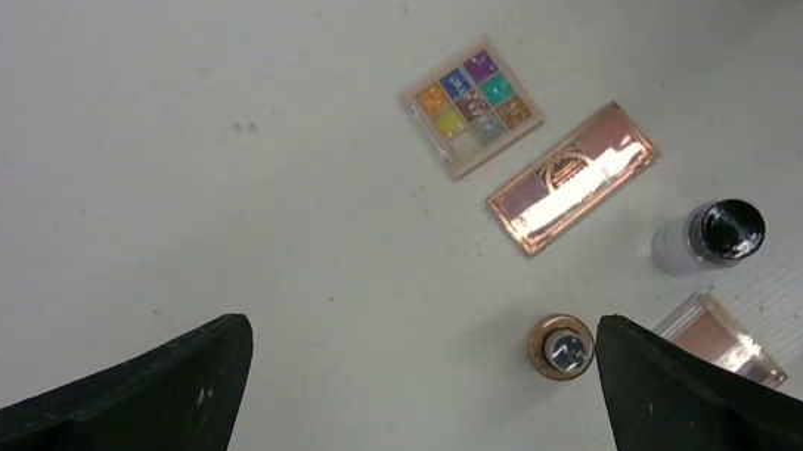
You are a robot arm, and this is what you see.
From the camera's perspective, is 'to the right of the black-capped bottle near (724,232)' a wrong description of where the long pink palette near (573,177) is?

yes

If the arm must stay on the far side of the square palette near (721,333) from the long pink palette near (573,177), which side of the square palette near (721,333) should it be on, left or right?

right

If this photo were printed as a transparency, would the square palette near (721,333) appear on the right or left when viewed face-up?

right

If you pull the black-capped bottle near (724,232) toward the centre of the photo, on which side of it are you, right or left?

left

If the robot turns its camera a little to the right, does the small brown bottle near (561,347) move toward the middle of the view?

yes

